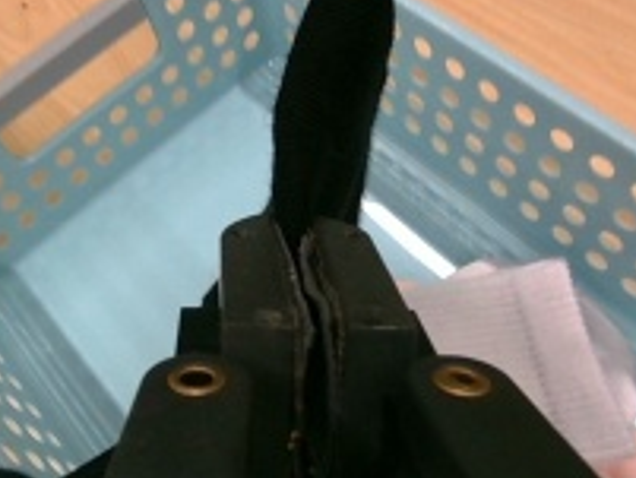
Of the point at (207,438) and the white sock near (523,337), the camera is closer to the point at (207,438).
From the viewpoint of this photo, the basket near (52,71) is 25.5 cm away.
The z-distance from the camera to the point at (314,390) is 8.7 cm.
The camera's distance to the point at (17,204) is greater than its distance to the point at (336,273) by 19.0 cm.
